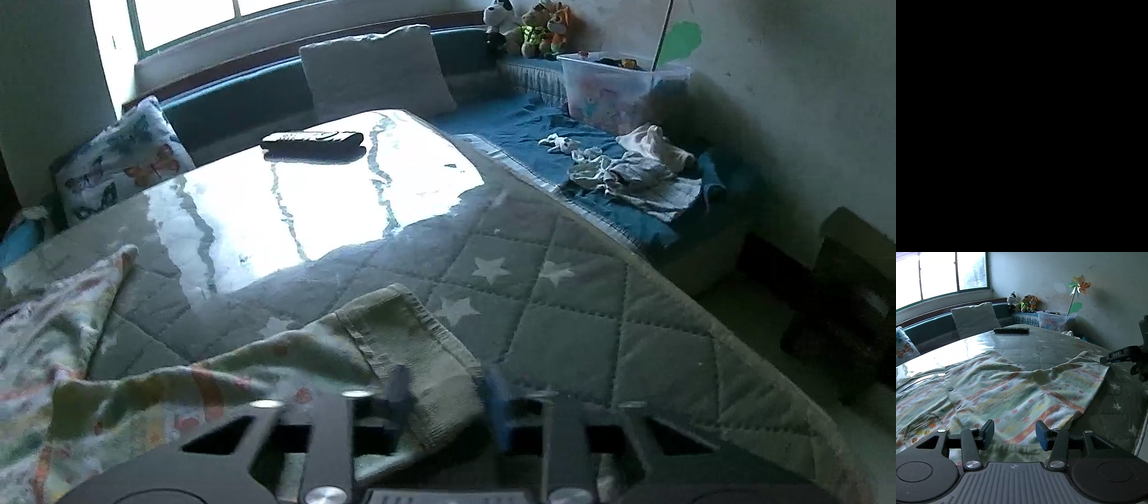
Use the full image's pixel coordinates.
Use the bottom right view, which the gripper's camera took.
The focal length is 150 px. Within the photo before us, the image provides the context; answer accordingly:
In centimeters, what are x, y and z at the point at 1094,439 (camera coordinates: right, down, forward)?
(5.0, 4.1, 8.3)

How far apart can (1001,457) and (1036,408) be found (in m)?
0.102

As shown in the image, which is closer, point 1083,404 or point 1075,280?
point 1083,404

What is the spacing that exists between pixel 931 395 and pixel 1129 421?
1.369 ft

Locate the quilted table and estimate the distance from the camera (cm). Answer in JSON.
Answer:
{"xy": [1117, 412], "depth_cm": 22.5}

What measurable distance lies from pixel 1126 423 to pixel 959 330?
1923 mm

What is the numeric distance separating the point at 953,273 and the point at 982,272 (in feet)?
2.016

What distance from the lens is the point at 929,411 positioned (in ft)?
0.769

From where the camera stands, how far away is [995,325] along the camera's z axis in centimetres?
191.9

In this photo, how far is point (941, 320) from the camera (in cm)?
155.4

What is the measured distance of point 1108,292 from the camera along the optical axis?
1116mm

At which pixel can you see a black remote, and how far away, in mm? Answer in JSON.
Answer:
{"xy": [1011, 330], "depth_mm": 647}

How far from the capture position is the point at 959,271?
203.5 centimetres

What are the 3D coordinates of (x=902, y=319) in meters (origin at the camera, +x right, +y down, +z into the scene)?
(-1.939, -1.026, 1.608)

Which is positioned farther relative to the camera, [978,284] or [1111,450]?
[978,284]

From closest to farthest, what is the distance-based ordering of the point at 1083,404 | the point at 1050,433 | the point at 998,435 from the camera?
the point at 1050,433, the point at 998,435, the point at 1083,404

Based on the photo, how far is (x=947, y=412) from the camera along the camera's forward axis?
0.235 m

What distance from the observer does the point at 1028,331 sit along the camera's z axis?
0.651 m

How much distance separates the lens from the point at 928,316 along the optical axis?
68.03 inches

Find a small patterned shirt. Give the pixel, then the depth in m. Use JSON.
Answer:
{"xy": [1006, 391], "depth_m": 0.277}
